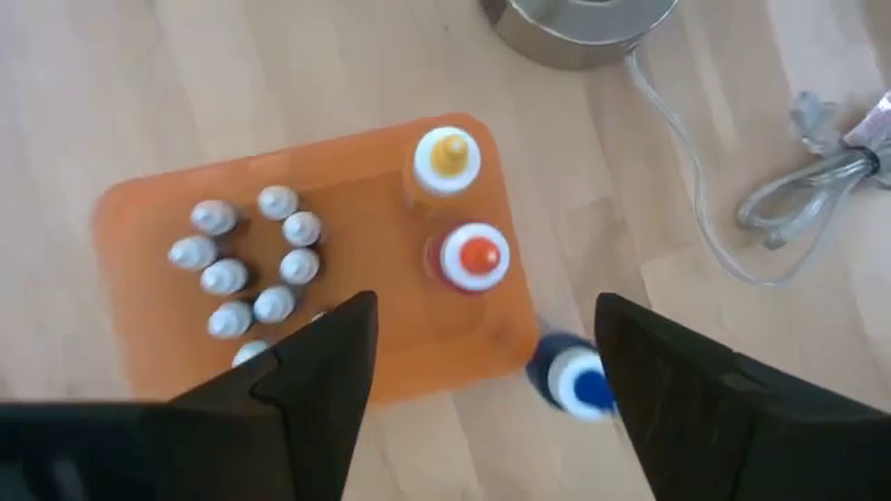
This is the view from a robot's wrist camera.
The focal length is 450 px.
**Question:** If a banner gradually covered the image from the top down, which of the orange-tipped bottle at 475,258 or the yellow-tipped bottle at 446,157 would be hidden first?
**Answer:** The yellow-tipped bottle

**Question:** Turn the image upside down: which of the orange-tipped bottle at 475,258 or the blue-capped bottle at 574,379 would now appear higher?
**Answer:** The blue-capped bottle

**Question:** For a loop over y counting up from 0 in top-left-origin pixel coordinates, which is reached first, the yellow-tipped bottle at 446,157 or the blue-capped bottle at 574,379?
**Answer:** The yellow-tipped bottle

